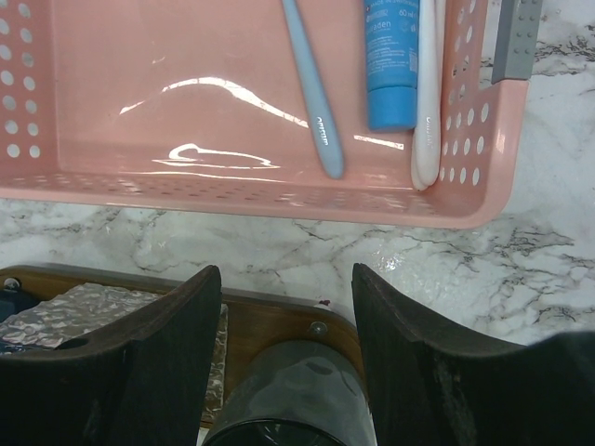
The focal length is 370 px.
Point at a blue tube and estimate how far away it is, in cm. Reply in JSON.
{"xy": [391, 19], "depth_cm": 20.2}
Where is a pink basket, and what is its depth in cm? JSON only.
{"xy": [147, 102], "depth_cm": 25.2}
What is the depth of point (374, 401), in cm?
10.5
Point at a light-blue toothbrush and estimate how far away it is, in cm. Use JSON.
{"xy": [325, 134], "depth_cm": 23.1}
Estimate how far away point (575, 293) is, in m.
0.243
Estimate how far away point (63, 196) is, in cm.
18.1
